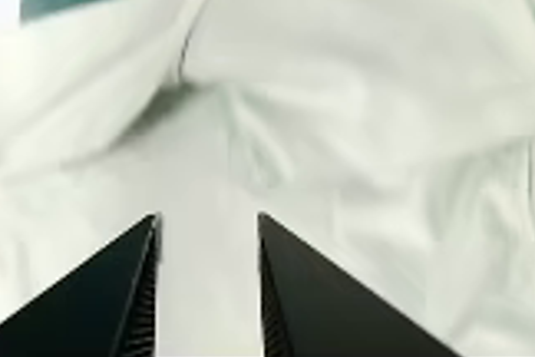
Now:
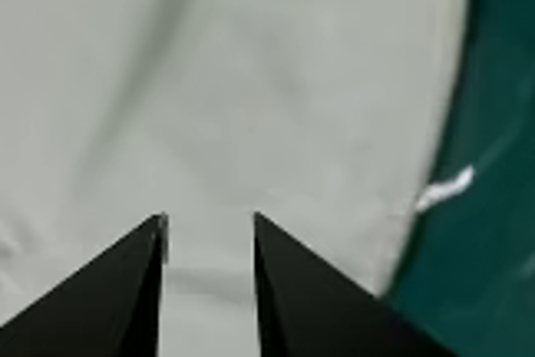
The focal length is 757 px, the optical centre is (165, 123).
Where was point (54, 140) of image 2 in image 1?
out of view
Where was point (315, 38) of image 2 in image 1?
out of view
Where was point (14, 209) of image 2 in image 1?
out of view
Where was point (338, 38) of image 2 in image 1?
out of view
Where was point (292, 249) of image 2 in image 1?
on the gripper
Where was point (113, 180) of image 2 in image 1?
out of view
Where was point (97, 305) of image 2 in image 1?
on the gripper
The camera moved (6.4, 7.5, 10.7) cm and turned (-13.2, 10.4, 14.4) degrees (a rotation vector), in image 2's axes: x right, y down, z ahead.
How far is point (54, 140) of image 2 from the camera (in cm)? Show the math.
In image 1: out of view, so can't triangulate
Estimated depth ≈ 34.4 cm
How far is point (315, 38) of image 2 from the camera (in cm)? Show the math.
In image 1: out of view, so can't triangulate
Estimated depth ≈ 28.0 cm
